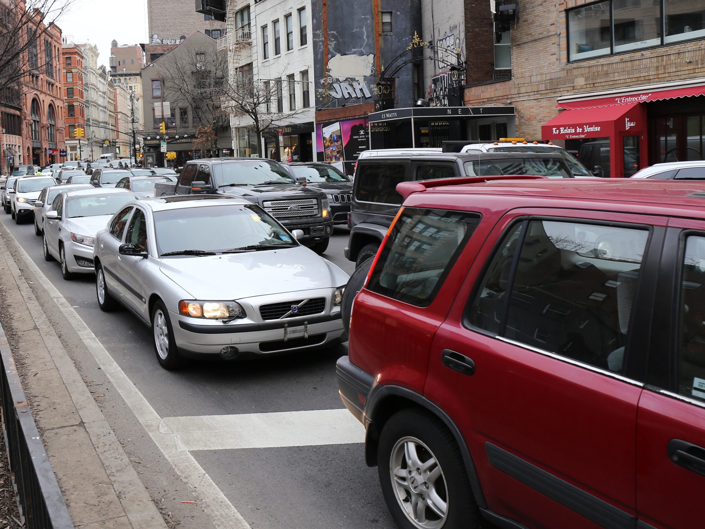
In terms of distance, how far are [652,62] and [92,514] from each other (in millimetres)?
18960

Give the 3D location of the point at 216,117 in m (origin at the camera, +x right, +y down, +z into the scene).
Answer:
(-12.08, -13.11, 62.67)

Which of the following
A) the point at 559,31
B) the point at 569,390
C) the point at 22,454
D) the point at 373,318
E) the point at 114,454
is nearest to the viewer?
the point at 569,390

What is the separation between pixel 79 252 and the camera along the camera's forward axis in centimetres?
1159

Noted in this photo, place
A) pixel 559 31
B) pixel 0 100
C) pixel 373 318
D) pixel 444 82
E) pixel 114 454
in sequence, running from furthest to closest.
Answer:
pixel 0 100 > pixel 444 82 > pixel 559 31 > pixel 114 454 > pixel 373 318

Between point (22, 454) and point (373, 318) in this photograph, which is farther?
point (373, 318)

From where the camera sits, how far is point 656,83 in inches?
738

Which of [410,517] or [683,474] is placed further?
[410,517]

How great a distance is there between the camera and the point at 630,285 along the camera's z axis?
8.30 feet

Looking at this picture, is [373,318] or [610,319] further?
[373,318]

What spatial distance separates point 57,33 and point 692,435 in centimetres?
8789

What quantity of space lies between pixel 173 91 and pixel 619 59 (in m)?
63.2

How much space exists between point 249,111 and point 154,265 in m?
35.1

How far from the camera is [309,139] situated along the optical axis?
42172mm

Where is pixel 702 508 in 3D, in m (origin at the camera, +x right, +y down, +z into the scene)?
(1.07, 0.74, 2.16)

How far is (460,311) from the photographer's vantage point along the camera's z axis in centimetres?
320

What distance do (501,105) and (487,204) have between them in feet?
74.1

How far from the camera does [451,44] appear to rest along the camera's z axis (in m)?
31.1

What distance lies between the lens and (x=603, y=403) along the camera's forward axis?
2.47 meters

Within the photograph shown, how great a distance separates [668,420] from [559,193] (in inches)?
44.2

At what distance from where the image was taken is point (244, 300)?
6.30 m

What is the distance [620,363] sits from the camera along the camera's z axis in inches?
99.0

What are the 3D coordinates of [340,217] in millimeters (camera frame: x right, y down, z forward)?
(-312, -1185, 17748)
